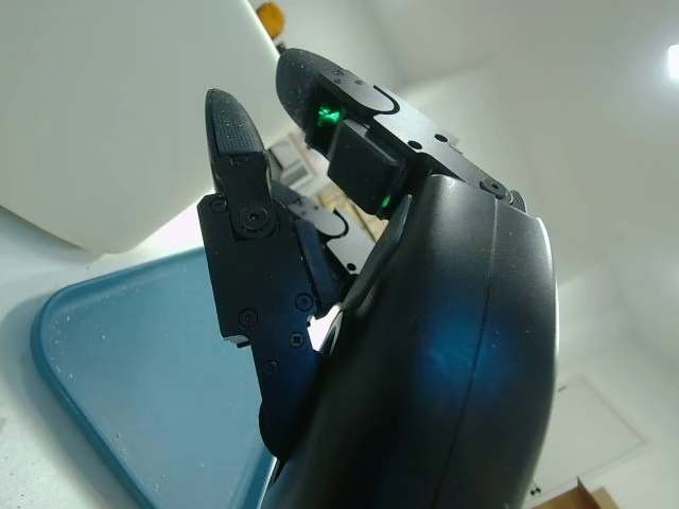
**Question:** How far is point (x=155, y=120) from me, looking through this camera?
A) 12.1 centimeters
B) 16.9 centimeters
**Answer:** B

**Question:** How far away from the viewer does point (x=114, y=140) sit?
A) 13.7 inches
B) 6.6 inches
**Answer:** B

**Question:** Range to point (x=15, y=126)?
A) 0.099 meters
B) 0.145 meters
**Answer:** B

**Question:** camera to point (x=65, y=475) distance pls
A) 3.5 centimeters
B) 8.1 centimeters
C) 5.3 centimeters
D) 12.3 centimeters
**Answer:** D

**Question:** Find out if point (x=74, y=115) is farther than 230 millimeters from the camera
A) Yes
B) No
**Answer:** B

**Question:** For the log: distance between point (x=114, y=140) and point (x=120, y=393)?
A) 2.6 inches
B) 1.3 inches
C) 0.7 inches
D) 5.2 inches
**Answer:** D

